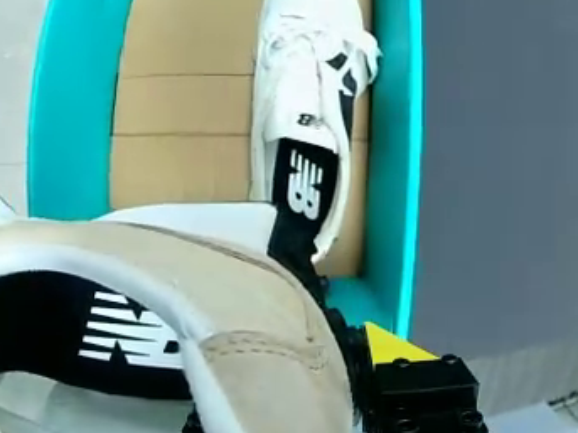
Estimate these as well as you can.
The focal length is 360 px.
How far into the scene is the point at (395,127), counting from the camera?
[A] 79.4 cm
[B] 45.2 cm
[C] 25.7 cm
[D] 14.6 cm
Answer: [C] 25.7 cm
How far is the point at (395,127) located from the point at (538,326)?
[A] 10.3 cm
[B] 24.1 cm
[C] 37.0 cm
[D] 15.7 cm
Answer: [C] 37.0 cm
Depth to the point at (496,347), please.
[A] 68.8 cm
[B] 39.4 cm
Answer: [B] 39.4 cm
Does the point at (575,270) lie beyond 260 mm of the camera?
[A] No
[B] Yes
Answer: [B] Yes
